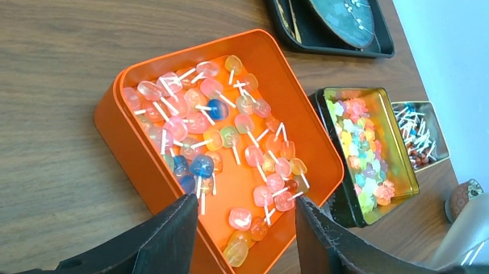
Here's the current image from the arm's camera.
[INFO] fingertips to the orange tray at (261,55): 23.3 cm
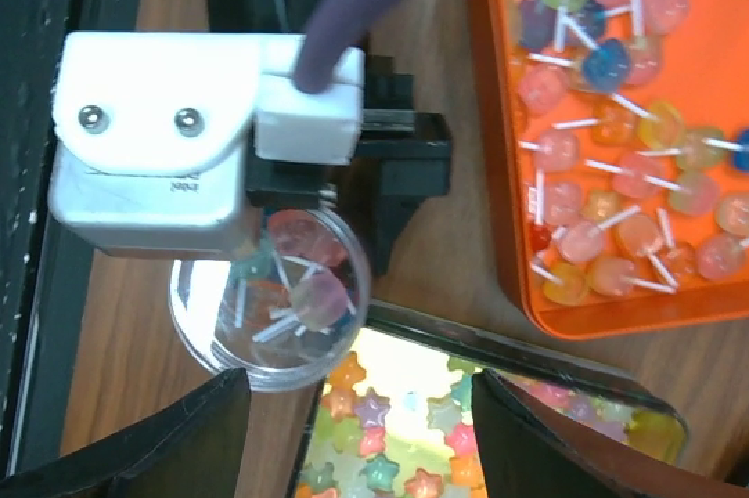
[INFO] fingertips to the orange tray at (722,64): 24.6 cm
